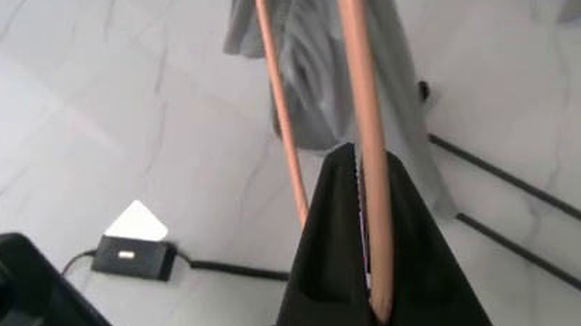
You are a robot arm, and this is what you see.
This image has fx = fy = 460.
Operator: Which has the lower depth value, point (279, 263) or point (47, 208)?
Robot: point (279, 263)
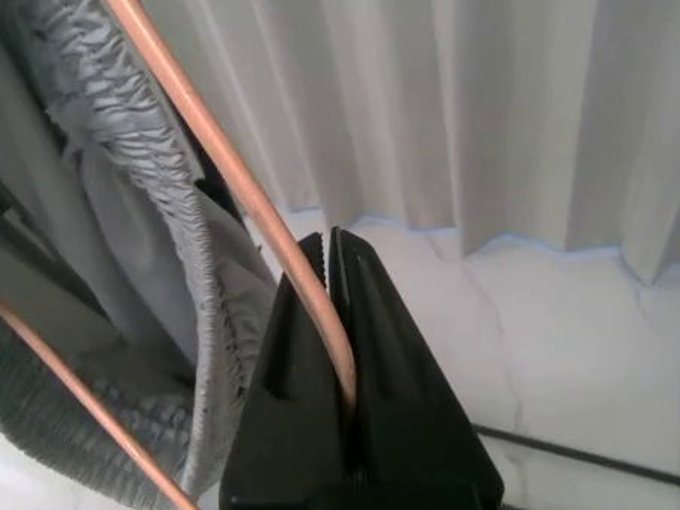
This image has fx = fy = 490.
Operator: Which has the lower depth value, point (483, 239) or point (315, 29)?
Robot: point (315, 29)
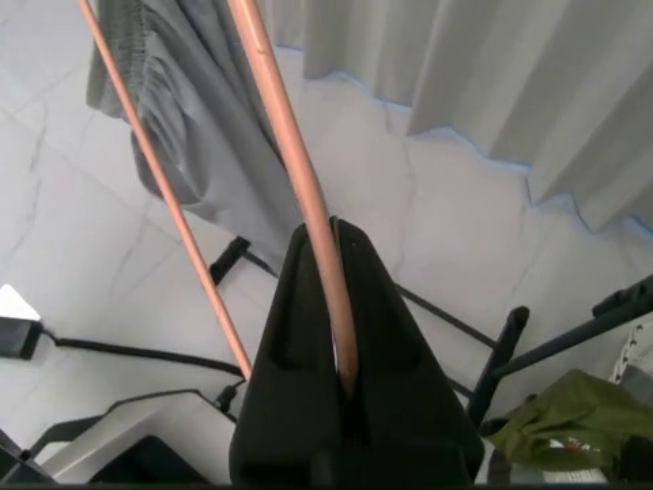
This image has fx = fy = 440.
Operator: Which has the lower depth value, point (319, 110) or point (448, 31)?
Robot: point (448, 31)
